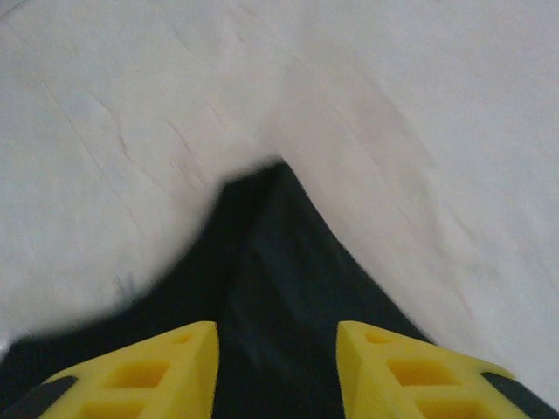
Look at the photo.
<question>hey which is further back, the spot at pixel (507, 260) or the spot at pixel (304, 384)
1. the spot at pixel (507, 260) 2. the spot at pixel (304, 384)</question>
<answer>1</answer>
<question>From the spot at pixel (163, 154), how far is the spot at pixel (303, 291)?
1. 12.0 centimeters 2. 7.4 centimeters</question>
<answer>1</answer>
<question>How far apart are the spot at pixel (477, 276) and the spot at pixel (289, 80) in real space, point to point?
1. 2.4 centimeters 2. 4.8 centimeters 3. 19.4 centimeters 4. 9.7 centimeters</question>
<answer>3</answer>
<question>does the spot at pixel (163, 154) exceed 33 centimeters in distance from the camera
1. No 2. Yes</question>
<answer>1</answer>
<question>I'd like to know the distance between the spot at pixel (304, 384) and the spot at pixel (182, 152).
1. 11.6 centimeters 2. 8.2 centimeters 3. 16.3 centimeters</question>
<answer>3</answer>
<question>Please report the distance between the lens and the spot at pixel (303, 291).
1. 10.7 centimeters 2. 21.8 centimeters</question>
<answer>2</answer>
